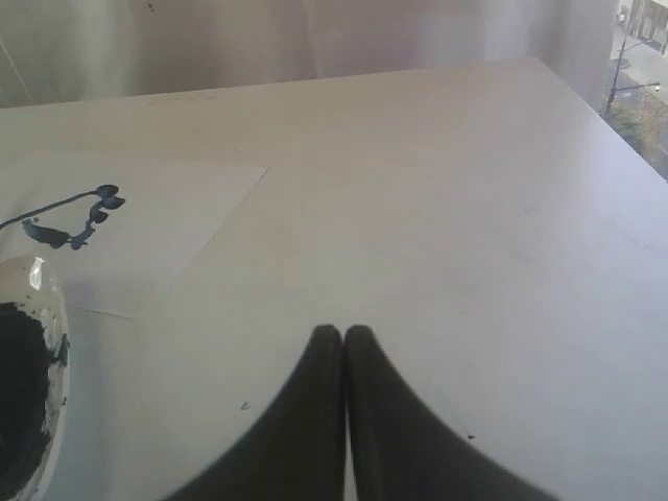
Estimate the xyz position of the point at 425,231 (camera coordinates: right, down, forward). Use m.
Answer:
(0.073, 0.002, 0.407)

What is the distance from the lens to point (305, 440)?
0.074 metres

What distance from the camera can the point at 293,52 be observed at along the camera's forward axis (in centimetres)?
76.8

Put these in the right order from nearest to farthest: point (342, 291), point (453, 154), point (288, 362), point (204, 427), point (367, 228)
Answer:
point (204, 427) → point (288, 362) → point (342, 291) → point (367, 228) → point (453, 154)

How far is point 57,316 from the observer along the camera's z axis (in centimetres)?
34.3

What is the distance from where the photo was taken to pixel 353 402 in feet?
0.298

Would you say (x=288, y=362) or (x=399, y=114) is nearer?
(x=288, y=362)

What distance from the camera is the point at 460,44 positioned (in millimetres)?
758

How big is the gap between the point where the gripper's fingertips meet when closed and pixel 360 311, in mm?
224

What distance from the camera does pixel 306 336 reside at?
1.082 ft

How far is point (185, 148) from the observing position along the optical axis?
56.8 cm

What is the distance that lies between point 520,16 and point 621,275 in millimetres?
511

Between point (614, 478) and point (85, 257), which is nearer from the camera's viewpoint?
point (614, 478)

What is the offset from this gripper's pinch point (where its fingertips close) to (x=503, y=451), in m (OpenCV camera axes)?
(0.083, 0.077, 0.137)

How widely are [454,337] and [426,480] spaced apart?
26.7 cm

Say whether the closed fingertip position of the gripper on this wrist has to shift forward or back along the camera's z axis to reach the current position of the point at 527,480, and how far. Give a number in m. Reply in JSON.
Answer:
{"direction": "forward", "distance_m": 0.125}

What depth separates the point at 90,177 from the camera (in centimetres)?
53.2

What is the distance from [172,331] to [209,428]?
83 millimetres

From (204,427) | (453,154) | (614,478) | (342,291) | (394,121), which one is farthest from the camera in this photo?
(394,121)

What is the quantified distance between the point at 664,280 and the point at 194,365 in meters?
0.308

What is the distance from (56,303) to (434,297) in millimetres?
255

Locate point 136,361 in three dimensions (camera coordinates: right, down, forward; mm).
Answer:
(-124, 84, 327)

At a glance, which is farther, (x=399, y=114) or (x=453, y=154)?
(x=399, y=114)

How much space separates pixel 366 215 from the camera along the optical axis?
0.433 m

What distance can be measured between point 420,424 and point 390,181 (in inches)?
15.93

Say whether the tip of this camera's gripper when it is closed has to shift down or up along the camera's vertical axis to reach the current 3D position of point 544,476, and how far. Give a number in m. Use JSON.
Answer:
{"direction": "down", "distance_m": 0.084}

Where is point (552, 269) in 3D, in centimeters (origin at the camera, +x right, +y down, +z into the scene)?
(15.3, 2.9, 35.9)
